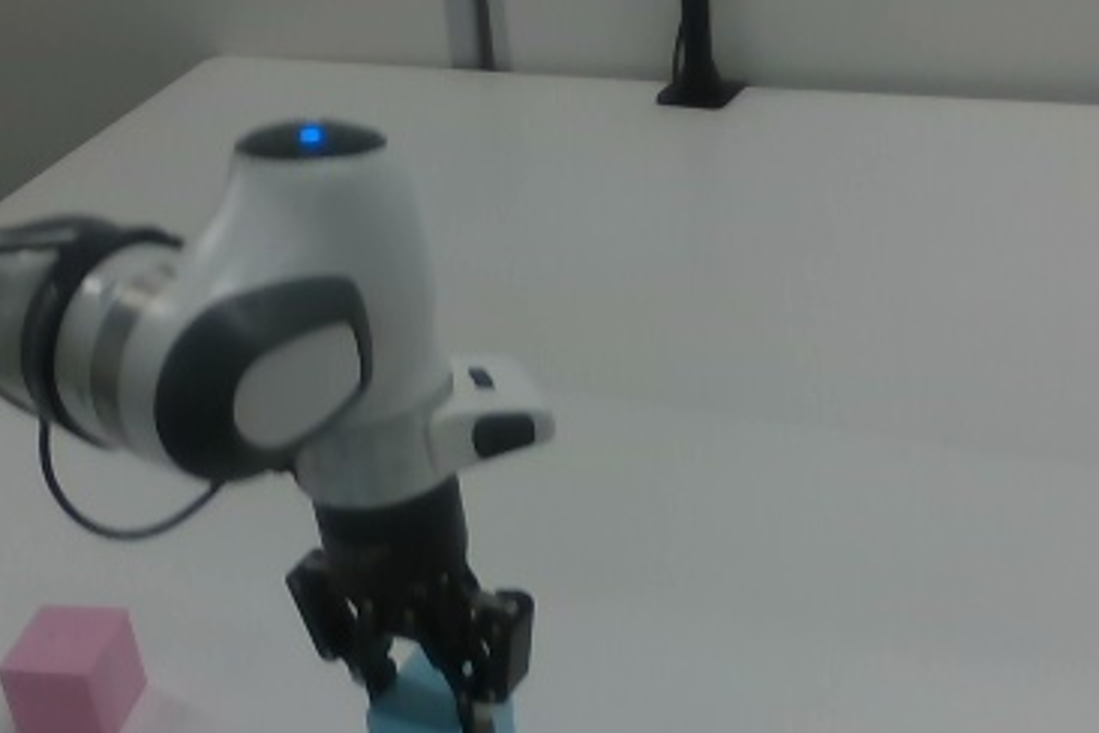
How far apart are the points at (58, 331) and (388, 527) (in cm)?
18.9
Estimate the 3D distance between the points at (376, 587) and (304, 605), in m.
0.09
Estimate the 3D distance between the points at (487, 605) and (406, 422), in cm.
11.9
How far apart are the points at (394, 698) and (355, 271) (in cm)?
29.9
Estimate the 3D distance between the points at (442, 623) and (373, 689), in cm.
8.1
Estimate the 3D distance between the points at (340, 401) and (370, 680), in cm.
24.2
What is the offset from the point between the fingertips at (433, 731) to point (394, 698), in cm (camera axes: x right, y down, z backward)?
-2.2, -1.7, -1.0
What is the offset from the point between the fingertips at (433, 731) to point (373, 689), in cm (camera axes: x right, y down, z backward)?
-3.3, -2.4, 1.1
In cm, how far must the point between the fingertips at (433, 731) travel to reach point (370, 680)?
4.6
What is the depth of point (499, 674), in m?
0.93
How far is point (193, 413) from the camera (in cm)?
75.7
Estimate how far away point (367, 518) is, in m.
0.88
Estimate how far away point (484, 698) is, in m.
0.95
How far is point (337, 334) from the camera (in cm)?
78.7
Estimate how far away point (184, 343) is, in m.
0.75
